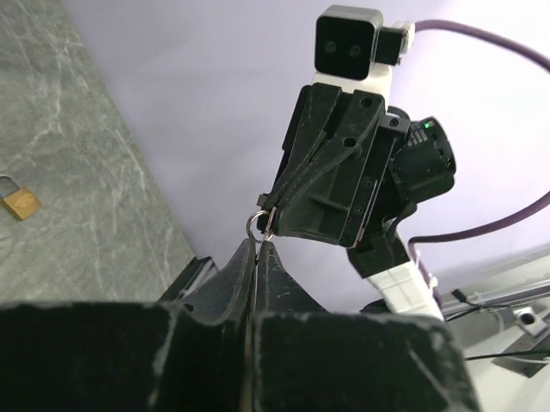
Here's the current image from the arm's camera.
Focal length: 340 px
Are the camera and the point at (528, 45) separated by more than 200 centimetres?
no
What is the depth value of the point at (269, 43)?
Somewhere near 65.5 centimetres.
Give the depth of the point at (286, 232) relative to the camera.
I'd estimate 16.2 centimetres.
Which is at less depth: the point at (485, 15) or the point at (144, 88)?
It looks like the point at (485, 15) is nearer.
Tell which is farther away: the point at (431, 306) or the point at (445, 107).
My answer is the point at (445, 107).
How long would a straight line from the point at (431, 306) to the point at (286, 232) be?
Roughly 33.7 centimetres in a straight line.
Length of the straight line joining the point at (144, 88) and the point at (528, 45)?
About 74.8 centimetres, straight-line.
